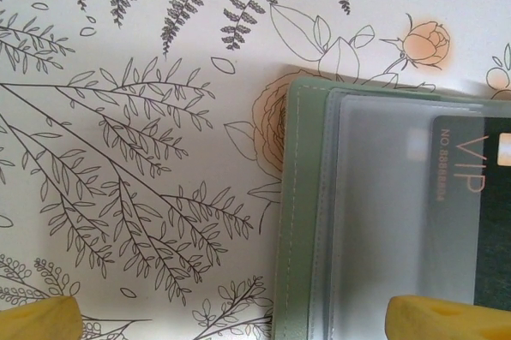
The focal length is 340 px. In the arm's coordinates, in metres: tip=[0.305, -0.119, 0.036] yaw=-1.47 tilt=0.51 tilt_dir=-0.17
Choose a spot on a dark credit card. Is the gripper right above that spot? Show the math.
Dark credit card: at (468, 221)
Going straight down, the gripper lands at: (236, 288)
Offset right in the picture ≈ 0.080 m
Offset up in the picture ≈ 0.021 m
Picture right, in the arm's axes = (cos(yaw), sin(yaw)) = (cos(-1.47), sin(-1.47)) = (0.101, -0.995)
Picture up, in the arm's axes = (-sin(yaw), cos(yaw)) = (0.995, 0.101)
Move = offset right * picture right + offset up * picture up = 0.080 * (0.101, -0.995) + 0.021 * (0.995, 0.101) = (0.029, -0.077) m
Target = tip + move = (0.305, -0.119) + (0.029, -0.077) = (0.334, -0.196) m
Distance to move = sqrt(0.029^2 + (-0.077)^2) = 0.082 m
Lined up (within 0.02 m)? 0.082 >= 0.02, so no
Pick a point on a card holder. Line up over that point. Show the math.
Card holder: at (292, 238)
Going straight down, the gripper lands at: (236, 288)
Offset right in the picture ≈ 0.019 m
Offset up in the picture ≈ 0.017 m
Picture right, in the arm's axes = (cos(yaw), sin(yaw)) = (cos(-1.47), sin(-1.47)) = (0.101, -0.995)
Picture up, in the arm's axes = (-sin(yaw), cos(yaw)) = (0.995, 0.101)
Move = offset right * picture right + offset up * picture up = 0.019 * (0.101, -0.995) + 0.017 * (0.995, 0.101) = (0.019, -0.017) m
Target = tip + move = (0.305, -0.119) + (0.019, -0.017) = (0.324, -0.136) m
Distance to move = sqrt(0.019^2 + (-0.017)^2) = 0.025 m
Lined up before moving (within 0.02 m)? 0.025 >= 0.02, so no
